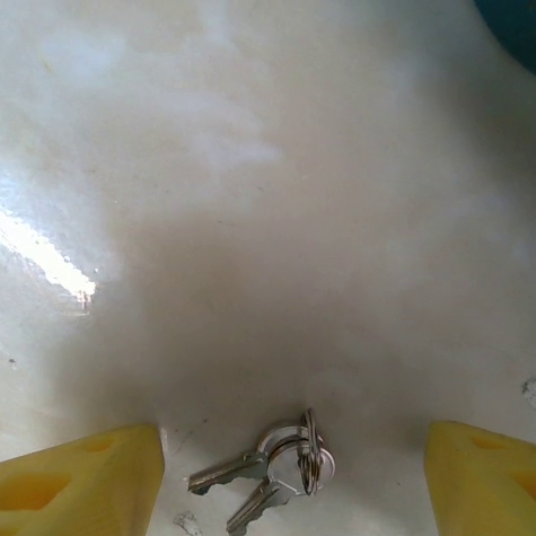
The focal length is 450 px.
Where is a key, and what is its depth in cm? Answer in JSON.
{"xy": [249, 465], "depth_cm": 9.4}
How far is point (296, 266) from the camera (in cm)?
8.5
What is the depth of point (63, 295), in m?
0.084
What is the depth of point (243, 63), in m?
0.076
